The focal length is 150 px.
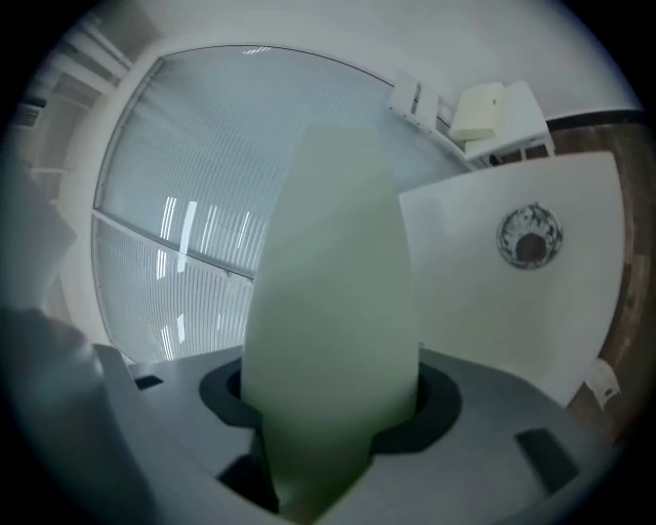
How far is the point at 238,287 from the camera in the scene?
1.989 ft

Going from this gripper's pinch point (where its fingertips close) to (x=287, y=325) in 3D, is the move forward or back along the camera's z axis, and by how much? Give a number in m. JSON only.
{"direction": "back", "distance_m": 0.049}

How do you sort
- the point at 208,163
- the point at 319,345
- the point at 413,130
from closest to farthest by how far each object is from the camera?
the point at 319,345, the point at 208,163, the point at 413,130

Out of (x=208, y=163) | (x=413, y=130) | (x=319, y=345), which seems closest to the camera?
(x=319, y=345)

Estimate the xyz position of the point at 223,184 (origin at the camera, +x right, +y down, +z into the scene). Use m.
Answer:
(-0.407, -0.303, 0.498)

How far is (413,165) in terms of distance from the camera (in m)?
0.590

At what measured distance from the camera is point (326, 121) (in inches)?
19.32

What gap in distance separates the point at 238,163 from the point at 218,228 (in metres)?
0.265

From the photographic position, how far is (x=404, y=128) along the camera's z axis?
1.760ft

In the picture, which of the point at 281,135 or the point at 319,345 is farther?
the point at 281,135

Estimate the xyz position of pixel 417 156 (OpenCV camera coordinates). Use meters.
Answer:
(0.415, -0.491, 0.580)

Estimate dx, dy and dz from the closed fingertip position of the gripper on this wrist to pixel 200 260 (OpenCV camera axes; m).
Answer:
(-0.524, -0.056, 0.428)

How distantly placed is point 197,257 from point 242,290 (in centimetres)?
24.6

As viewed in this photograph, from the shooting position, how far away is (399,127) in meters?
0.533

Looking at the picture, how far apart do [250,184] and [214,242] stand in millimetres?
278

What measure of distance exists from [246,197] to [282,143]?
251mm

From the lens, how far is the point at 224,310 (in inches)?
24.39

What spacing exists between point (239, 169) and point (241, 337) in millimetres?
755

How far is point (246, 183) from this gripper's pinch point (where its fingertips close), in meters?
0.619

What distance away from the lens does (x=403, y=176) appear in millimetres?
597

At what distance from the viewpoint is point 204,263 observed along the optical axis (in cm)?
53.8

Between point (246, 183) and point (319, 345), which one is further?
point (246, 183)

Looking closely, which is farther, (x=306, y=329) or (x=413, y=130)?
(x=413, y=130)

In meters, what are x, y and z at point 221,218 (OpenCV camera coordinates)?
(-0.422, -0.170, 0.531)

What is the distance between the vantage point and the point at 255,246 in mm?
582

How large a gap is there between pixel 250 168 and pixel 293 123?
246mm

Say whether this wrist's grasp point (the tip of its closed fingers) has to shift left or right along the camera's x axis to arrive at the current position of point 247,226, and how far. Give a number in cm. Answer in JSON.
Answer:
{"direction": "left", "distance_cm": 30.9}
